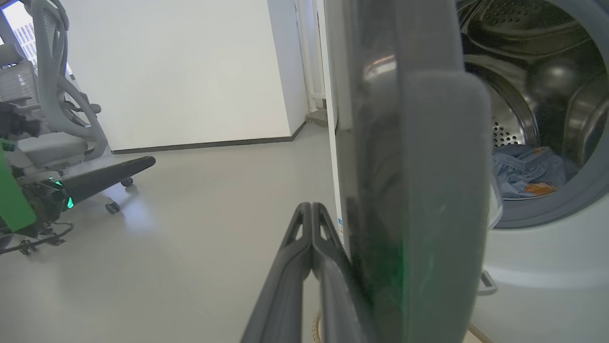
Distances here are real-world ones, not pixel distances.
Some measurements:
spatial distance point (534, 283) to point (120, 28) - 238 cm
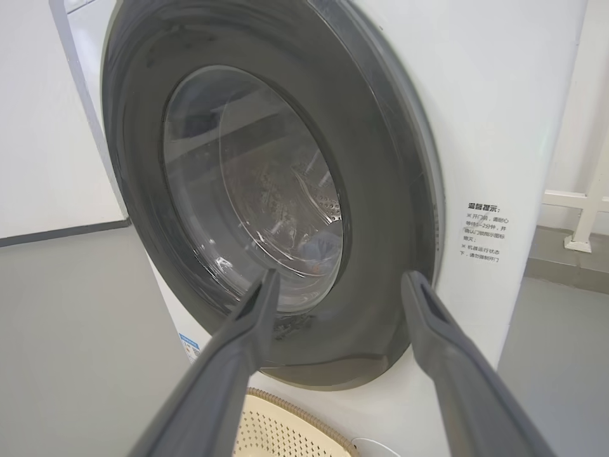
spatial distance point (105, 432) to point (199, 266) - 43 cm
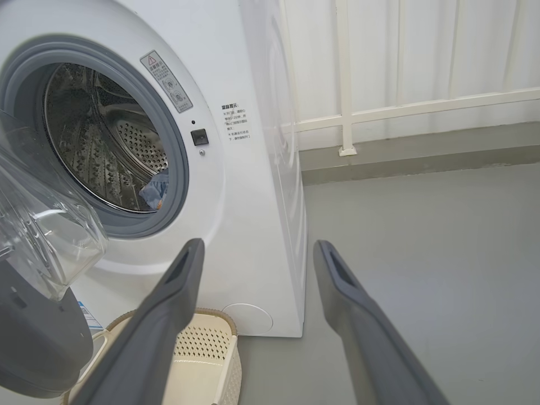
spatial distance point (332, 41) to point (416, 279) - 78 cm
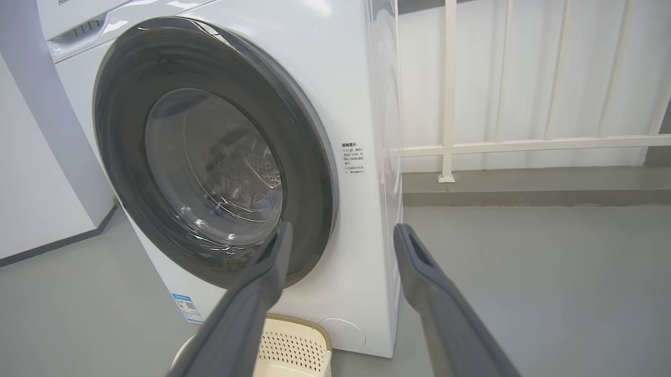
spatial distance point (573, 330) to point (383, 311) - 44 cm
